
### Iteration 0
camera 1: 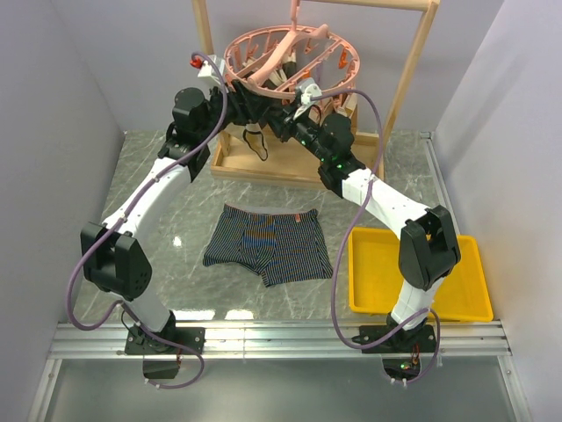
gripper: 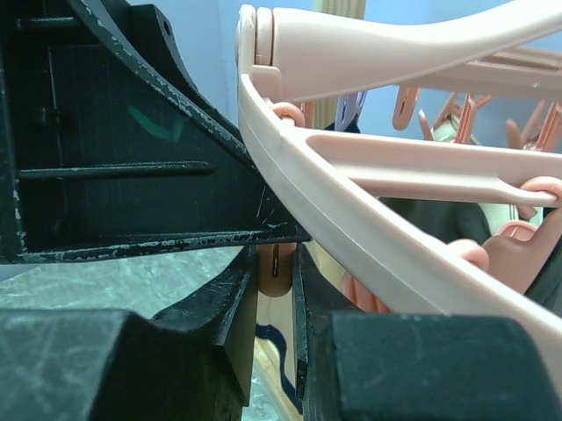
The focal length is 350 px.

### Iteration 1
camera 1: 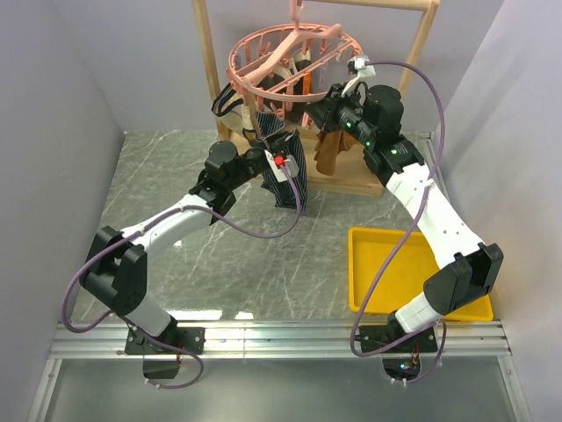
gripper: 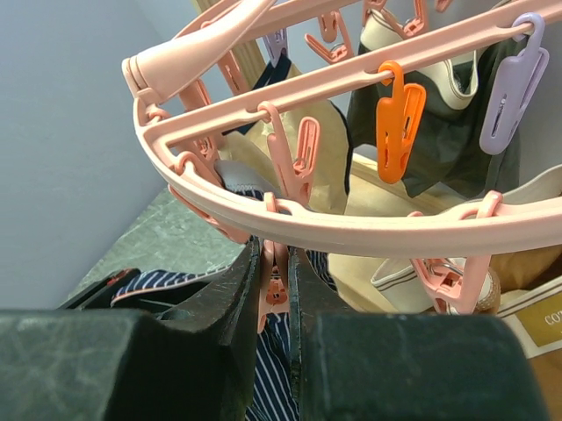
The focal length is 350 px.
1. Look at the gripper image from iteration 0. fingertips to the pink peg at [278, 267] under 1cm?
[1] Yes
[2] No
[2] No
